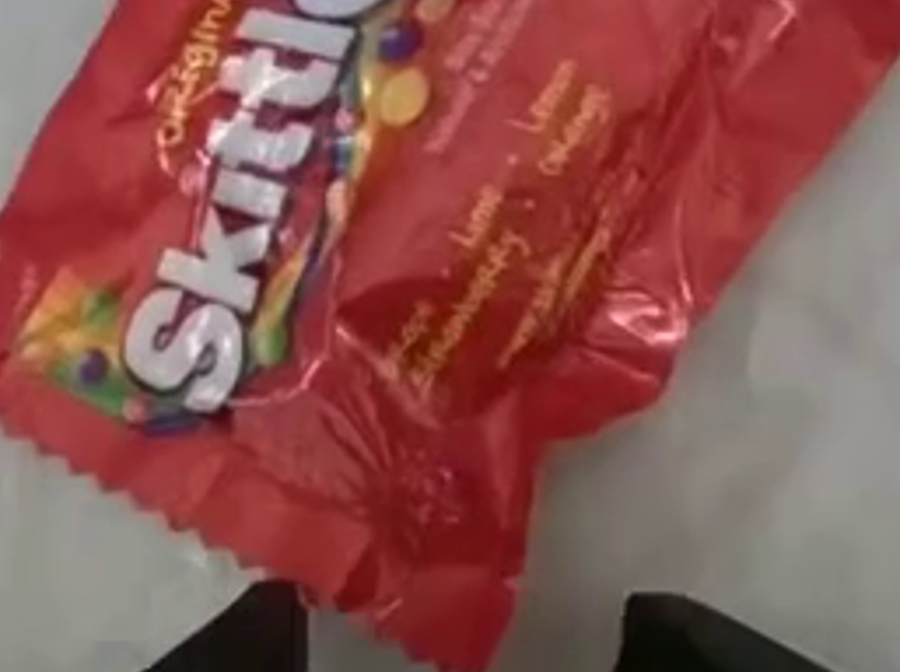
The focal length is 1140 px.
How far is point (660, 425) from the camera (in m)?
0.106
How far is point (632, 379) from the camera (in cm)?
10.1
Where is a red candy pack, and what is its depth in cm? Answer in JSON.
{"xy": [485, 64], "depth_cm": 10.2}
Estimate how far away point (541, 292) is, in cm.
10.0
